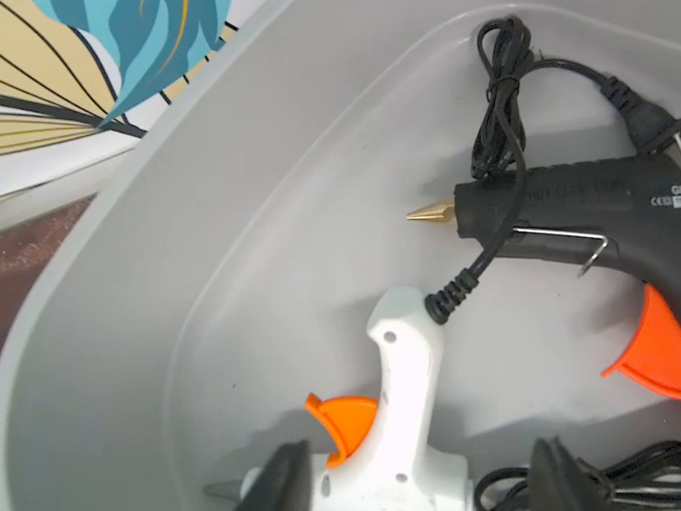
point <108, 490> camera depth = 9 in
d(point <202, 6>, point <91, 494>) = 8 in
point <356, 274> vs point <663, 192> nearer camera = point <663, 192>
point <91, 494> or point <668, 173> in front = point <668, 173>
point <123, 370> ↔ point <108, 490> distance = 2 in
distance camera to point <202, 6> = 10 in
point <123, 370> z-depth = 10 in
